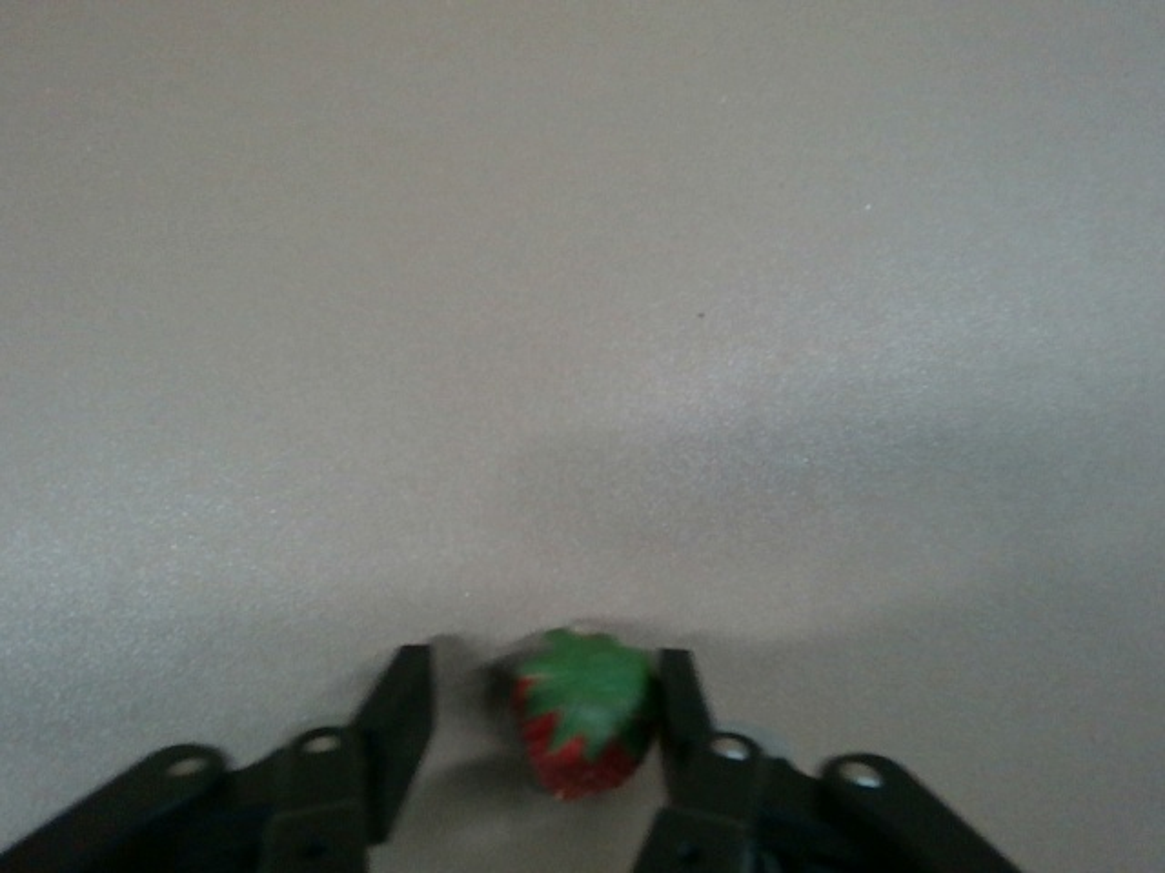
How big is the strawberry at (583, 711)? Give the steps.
Real size ~ 3.0 cm
Edges: (583, 635), (583, 795)
Size in the image = 795 - 635 = 160 px
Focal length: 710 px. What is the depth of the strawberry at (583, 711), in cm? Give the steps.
Depth = focal length * real size / size in the image = 710 * 3.0 / 160 = 13.3 cm
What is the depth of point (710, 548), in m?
0.164
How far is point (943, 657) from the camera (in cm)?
16.5
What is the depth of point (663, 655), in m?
0.154
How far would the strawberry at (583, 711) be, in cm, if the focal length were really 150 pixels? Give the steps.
Depth = focal length * real size / size in the image = 150 * 3.0 / 160 = 2.8 cm
